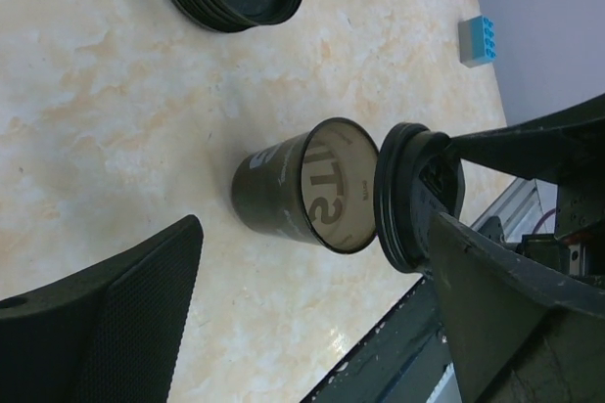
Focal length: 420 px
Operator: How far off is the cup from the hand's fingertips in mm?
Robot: 189 millimeters, roughly.
